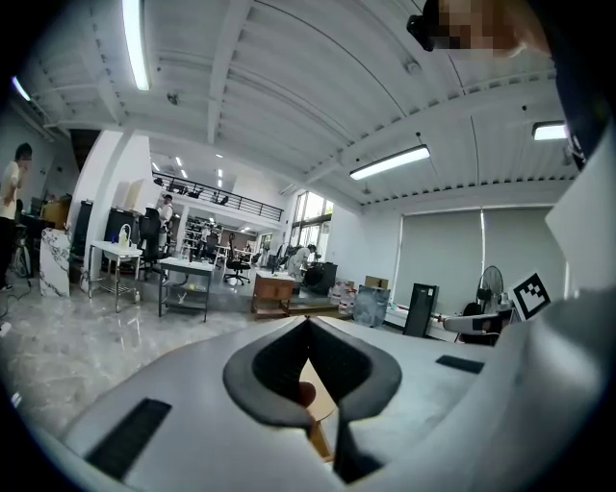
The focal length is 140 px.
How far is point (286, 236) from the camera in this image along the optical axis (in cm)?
584.0

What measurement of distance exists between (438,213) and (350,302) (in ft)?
9.15

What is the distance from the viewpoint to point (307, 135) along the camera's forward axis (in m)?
1.85

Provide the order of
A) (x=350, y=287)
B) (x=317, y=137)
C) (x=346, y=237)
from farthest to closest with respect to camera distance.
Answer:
(x=346, y=237), (x=350, y=287), (x=317, y=137)

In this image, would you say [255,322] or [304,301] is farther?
[304,301]

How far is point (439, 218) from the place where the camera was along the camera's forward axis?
8.164ft

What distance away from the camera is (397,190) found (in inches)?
110.71

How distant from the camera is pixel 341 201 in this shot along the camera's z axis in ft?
11.58

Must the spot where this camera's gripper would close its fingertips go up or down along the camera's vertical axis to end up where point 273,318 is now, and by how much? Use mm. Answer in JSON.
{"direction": "down", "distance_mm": 1248}

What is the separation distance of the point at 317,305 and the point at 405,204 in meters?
3.08

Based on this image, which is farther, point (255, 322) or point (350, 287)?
point (350, 287)

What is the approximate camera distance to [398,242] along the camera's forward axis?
308.6cm

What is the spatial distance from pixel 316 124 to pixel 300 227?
4.56 meters

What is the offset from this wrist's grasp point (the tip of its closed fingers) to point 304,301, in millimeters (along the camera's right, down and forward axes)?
(-65, 1175, 2967)

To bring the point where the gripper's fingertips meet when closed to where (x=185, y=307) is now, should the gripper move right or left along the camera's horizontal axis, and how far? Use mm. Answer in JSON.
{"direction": "left", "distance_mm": 1767}

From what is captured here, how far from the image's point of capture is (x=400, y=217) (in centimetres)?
313.7

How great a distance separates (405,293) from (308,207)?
4.75 meters

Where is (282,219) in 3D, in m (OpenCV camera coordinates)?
(-1.000, -1.049, 5.798)

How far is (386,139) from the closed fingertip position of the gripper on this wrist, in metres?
2.25

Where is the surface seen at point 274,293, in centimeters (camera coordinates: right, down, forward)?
(-53.8, 80.2, 232.4)

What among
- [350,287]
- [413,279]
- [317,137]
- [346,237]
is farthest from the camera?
[346,237]

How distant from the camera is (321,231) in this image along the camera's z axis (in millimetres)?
5663

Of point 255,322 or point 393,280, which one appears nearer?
point 255,322

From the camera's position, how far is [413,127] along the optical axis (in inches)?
47.29

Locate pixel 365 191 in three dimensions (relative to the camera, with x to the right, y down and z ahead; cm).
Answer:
(107.0, -99.5, 250.2)

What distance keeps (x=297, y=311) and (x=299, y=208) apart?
15.350 ft

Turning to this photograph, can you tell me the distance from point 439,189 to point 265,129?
341.1 centimetres
